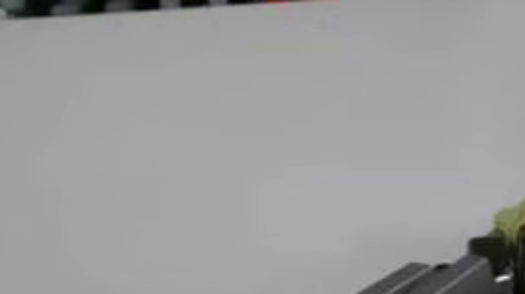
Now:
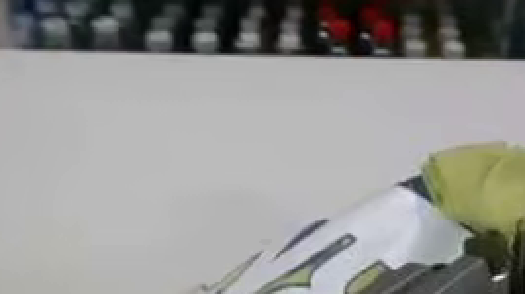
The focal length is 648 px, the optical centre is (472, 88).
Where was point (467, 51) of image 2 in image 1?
hidden
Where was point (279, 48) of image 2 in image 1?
hidden
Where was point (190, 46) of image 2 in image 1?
hidden
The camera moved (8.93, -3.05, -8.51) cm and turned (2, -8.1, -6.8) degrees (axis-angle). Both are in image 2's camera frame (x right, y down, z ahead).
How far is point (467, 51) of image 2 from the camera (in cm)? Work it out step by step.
Same point in image 1: hidden, so can't triangulate
Estimated depth ≈ 124.2 cm
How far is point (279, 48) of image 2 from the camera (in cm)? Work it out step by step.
Same point in image 1: hidden, so can't triangulate
Estimated depth ≈ 111.7 cm
